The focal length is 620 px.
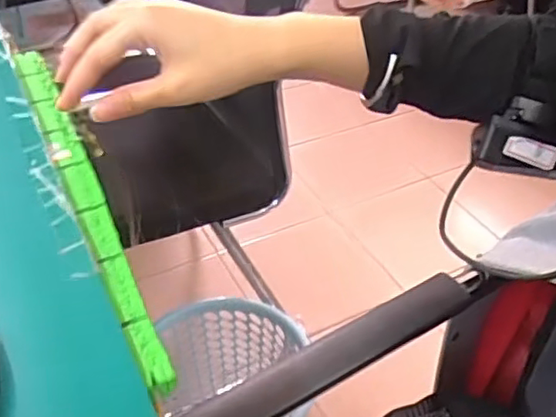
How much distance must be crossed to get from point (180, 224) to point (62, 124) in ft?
1.539

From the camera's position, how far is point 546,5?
254.4cm

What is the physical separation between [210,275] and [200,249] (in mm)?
68

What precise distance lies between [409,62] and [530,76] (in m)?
0.081

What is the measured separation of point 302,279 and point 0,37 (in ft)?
3.738

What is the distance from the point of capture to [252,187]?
3.052ft

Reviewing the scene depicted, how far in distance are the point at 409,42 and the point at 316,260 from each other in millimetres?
1270

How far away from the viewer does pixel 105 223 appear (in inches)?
14.13

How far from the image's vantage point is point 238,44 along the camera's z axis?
1.247 feet

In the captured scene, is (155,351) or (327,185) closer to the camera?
(155,351)

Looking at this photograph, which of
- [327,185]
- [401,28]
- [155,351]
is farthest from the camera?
[327,185]

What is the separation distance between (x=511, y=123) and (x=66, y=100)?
286mm

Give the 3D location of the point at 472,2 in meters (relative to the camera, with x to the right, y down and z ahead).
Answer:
(0.698, -0.740, 2.136)

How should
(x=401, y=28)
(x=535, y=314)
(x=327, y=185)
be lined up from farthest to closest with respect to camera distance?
(x=327, y=185)
(x=535, y=314)
(x=401, y=28)

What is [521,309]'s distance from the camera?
55.4cm

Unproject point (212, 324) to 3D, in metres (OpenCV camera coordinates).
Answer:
(-0.106, 0.189, 1.037)

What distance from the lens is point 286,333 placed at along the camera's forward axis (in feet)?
3.219

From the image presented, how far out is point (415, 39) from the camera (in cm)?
37.5

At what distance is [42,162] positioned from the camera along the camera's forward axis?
39.5cm

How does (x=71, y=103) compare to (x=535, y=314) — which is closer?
(x=71, y=103)

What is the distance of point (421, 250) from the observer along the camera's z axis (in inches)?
67.65

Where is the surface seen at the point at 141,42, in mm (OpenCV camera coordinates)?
(-84, -104, 387)
